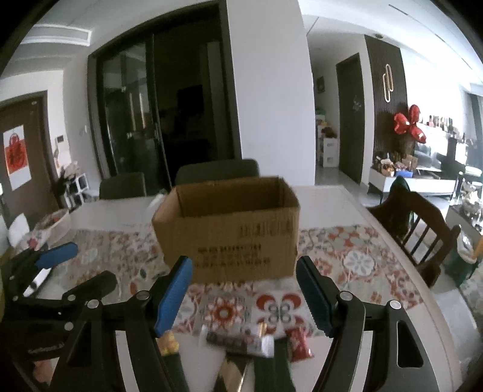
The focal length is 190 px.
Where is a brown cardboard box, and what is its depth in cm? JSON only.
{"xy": [237, 229], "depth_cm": 27.0}
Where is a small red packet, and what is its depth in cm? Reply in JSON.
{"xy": [301, 351], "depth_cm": 18.4}
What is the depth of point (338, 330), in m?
0.05
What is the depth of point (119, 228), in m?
0.56
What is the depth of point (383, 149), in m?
1.94
